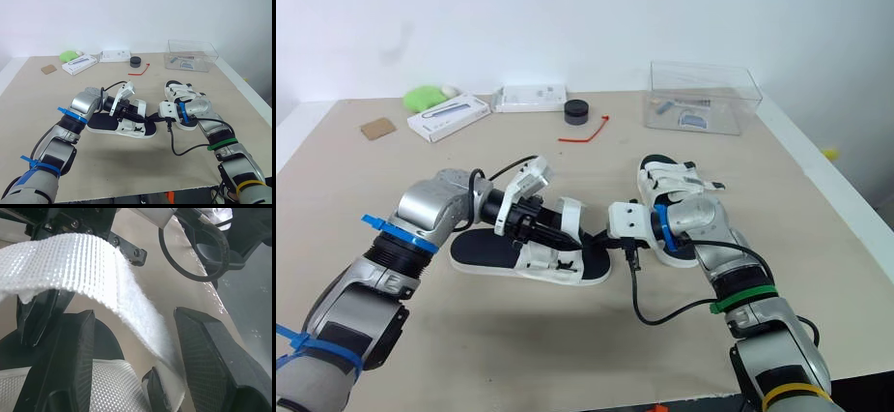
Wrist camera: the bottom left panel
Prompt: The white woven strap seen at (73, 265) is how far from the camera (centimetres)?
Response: Roughly 6.3 centimetres

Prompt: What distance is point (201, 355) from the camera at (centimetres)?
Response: Roughly 7.1 centimetres

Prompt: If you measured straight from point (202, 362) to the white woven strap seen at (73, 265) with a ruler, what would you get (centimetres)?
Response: Roughly 4.7 centimetres

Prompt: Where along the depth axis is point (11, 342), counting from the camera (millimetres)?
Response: Roughly 132 millimetres

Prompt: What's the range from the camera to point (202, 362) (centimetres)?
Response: Roughly 7.1 centimetres

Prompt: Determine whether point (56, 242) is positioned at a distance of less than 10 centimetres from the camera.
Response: Yes

